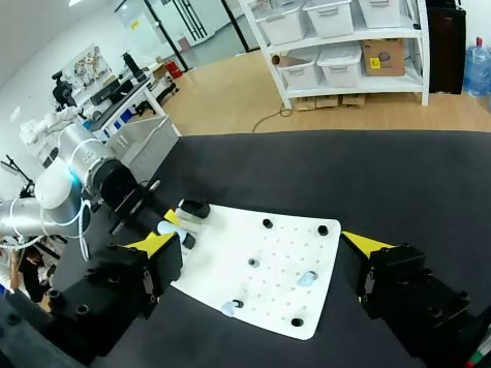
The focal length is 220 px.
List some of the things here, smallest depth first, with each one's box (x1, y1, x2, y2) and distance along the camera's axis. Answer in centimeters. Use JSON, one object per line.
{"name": "white pegboard", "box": [172, 205, 341, 340], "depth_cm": 25.3}
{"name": "white metal shelf", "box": [268, 16, 422, 54], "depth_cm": 110.4}
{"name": "white plastic storage bin", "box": [256, 2, 306, 44], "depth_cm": 124.5}
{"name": "white metal shelf", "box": [286, 62, 423, 98], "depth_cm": 127.5}
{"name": "brown cardboard box", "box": [362, 39, 404, 76], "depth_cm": 129.1}
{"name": "white plastic storage bin", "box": [316, 43, 363, 88], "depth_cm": 134.7}
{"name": "white plastic storage bin", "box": [278, 48, 323, 89], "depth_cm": 155.9}
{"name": "brown cardboard box", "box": [341, 94, 366, 106], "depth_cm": 157.1}
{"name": "brown cardboard box", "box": [315, 95, 339, 109], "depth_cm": 166.5}
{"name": "brown cardboard box", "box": [294, 97, 316, 111], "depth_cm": 174.7}

